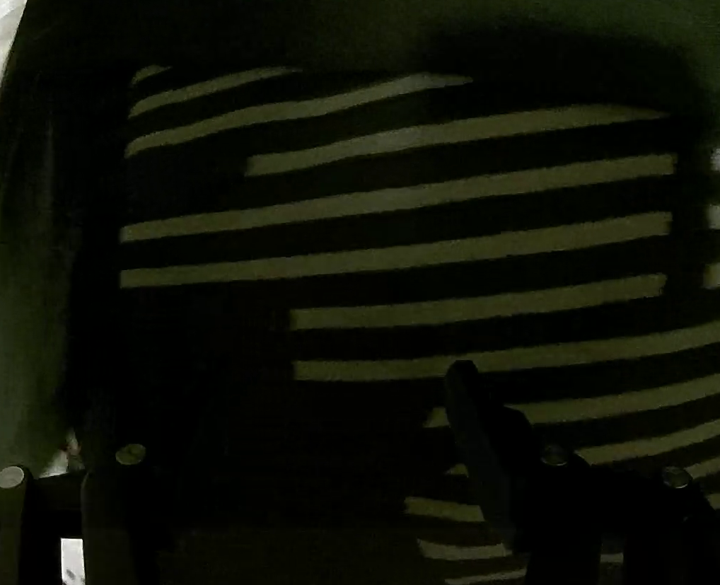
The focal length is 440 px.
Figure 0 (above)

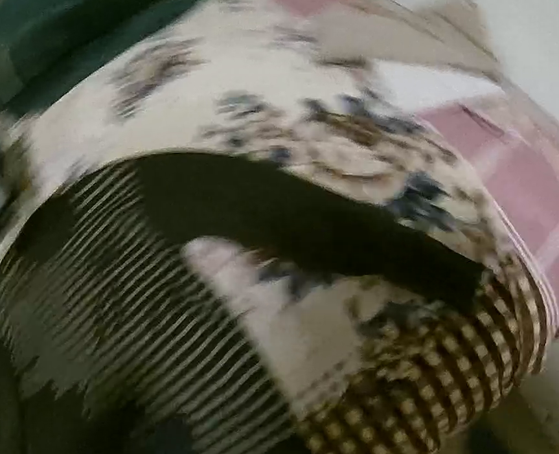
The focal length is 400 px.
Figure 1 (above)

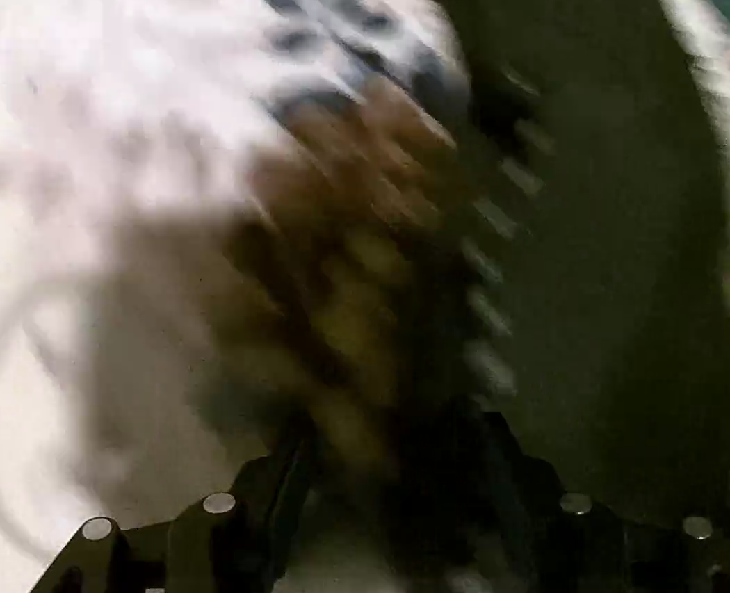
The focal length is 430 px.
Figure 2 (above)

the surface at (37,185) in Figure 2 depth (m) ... 0.15
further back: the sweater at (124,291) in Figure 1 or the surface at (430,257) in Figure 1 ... sweater at (124,291) in Figure 1
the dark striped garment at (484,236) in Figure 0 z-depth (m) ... 0.15
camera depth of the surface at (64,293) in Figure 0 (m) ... 0.20
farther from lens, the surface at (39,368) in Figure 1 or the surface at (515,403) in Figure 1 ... surface at (515,403) in Figure 1
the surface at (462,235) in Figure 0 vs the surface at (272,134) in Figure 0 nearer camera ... surface at (462,235) in Figure 0
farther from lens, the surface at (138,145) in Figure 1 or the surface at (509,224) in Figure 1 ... surface at (138,145) in Figure 1
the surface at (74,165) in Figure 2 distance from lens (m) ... 0.16
